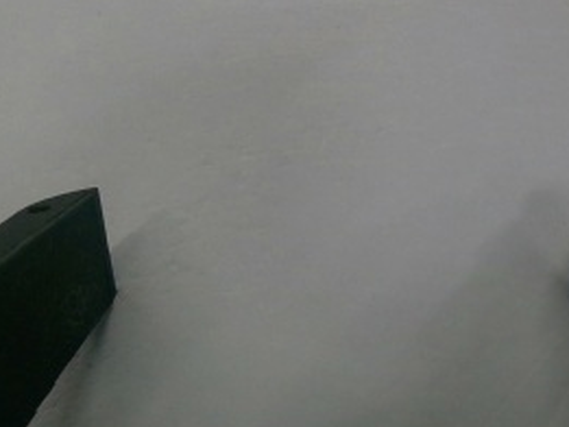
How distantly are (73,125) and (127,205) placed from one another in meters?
0.026

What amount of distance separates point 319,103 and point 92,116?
5.4cm

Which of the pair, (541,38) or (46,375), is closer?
(46,375)

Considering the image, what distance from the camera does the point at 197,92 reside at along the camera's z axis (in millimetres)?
118

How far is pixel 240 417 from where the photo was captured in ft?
0.284

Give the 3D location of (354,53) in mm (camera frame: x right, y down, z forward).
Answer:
(18, -42, 122)

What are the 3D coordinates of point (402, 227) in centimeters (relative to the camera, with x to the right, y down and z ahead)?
(2.6, 0.3, 10.2)

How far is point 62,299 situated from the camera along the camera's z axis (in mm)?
74

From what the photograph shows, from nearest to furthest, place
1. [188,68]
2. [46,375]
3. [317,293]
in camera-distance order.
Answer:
[46,375], [317,293], [188,68]

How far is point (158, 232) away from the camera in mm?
103

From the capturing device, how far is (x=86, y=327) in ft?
0.261

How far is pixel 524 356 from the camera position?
0.089 m

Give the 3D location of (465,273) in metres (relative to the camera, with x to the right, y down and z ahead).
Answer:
(0.038, 0.013, 0.097)

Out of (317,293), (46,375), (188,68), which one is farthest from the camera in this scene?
(188,68)

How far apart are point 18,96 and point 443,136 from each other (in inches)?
4.07

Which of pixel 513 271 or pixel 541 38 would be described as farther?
pixel 541 38

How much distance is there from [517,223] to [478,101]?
3.4cm

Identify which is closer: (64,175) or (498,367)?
(498,367)

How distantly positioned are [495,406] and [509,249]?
3.3 cm

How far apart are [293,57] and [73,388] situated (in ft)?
0.295

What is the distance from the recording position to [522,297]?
9.4cm

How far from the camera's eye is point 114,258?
10.1cm

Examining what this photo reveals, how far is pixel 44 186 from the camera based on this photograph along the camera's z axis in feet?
0.356
